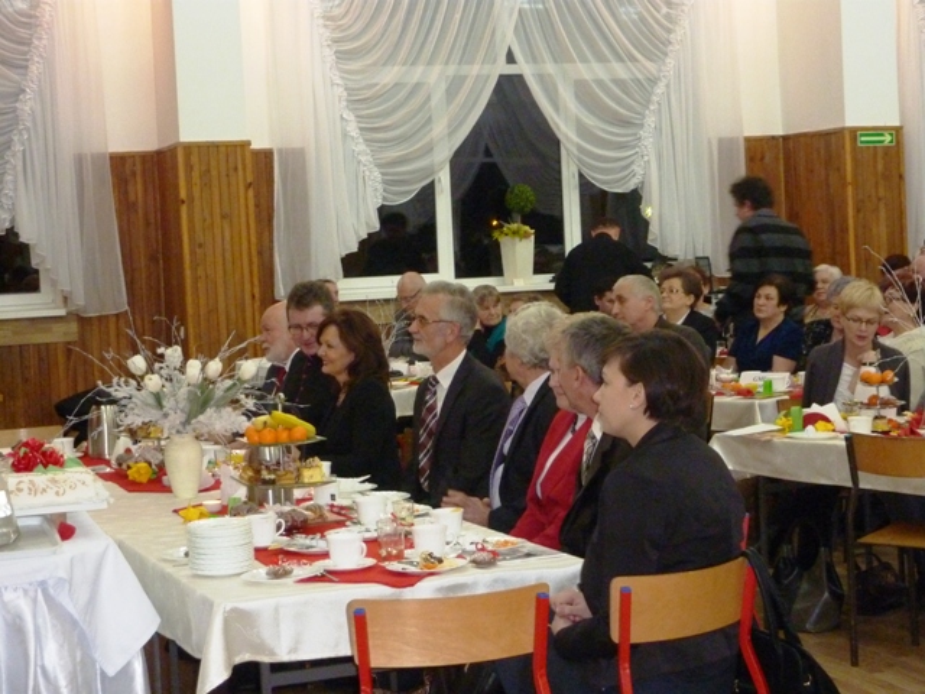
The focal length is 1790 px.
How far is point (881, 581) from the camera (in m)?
7.035
